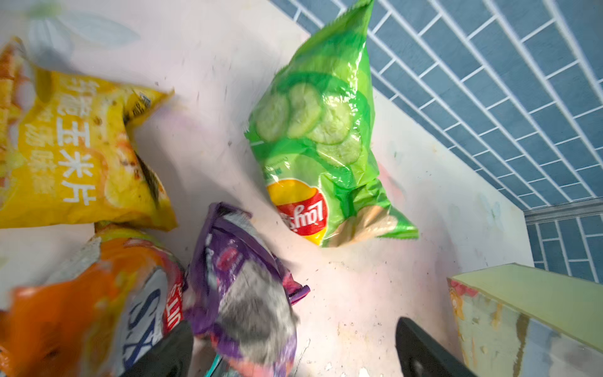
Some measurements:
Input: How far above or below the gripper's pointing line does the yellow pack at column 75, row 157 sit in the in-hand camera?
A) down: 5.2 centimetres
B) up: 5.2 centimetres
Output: B) up: 5.2 centimetres
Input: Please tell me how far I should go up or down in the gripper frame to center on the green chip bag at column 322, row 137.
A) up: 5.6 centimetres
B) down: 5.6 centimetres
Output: A) up: 5.6 centimetres
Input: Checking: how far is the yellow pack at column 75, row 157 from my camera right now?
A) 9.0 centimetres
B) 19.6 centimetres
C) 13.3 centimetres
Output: C) 13.3 centimetres
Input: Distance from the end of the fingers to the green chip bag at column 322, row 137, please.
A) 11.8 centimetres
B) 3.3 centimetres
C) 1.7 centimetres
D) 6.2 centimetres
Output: A) 11.8 centimetres
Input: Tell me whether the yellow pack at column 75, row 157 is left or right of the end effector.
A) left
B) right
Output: A) left
